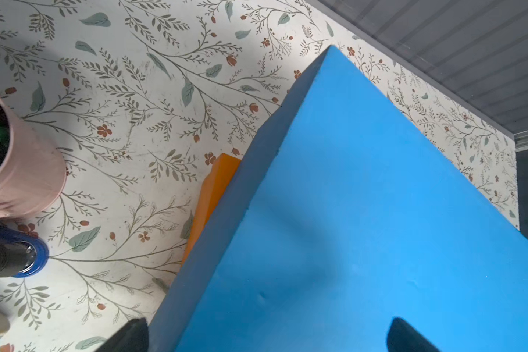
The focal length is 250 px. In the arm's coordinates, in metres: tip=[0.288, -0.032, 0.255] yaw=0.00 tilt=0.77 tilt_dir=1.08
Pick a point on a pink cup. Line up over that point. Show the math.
Pink cup: at (26, 184)
Where the gripper would land: (184, 270)
Offset right in the picture ≈ -0.137 m
Offset up in the picture ≈ 0.076 m
Picture right, in the arm's axes = (cos(yaw), sin(yaw)) = (cos(0.00), sin(0.00)) = (1.000, 0.000)
Picture up, in the arm's axes = (-sin(yaw), cos(yaw)) = (0.000, 1.000)
Move = offset right × picture right + offset up × picture up = -0.137 × (1.000, 0.000) + 0.076 × (0.000, 1.000) = (-0.137, 0.076) m
New position = tip + move = (0.288, -0.032) + (-0.137, 0.076) = (0.151, 0.044) m
Distance to move = √((-0.137)² + 0.076²) = 0.157 m
Already lined up (within 0.02 m)? 0.157 ≥ 0.02, so no
